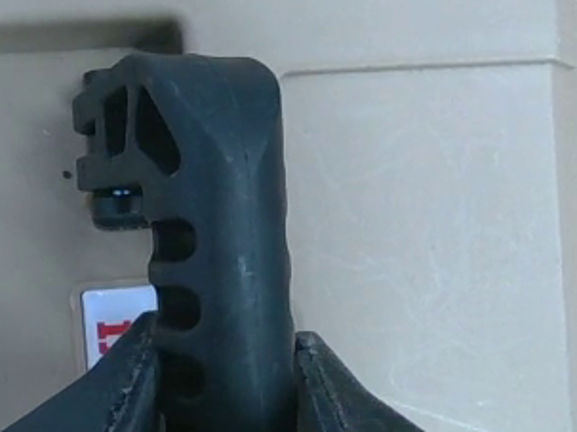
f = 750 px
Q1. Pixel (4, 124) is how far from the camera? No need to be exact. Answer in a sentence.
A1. The estimated depth of pixel (4, 124) from the camera is 15 cm.

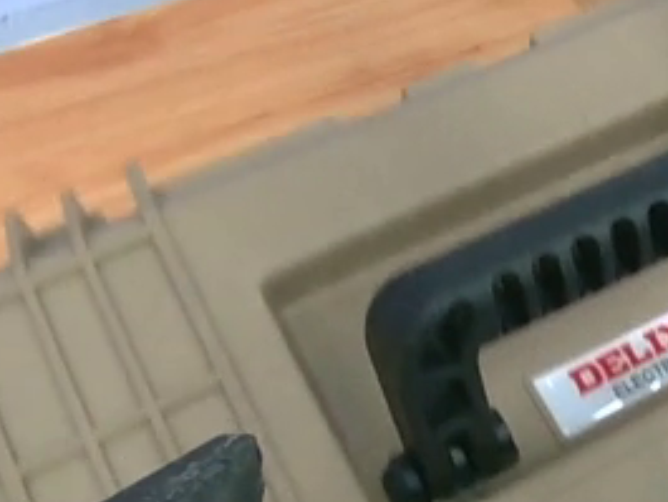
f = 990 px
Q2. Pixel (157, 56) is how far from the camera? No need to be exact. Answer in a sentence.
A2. The estimated depth of pixel (157, 56) from the camera is 57 cm.

